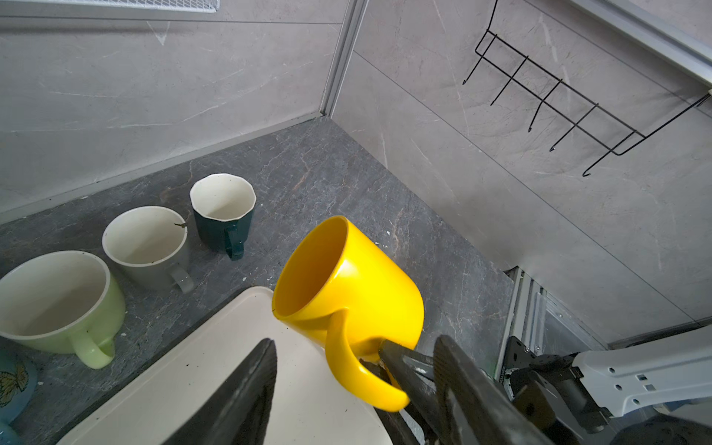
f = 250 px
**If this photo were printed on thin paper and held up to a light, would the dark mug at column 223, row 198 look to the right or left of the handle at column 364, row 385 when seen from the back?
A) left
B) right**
B)

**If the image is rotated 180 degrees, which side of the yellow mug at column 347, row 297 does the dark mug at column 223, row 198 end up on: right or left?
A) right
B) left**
A)

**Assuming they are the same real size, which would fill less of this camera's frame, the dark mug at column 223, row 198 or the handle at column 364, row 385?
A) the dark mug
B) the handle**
A)

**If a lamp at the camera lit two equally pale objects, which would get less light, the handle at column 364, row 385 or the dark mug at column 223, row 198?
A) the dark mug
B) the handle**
A)

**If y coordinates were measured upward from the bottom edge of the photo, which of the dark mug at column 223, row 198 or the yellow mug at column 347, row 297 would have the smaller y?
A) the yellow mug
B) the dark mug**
A)

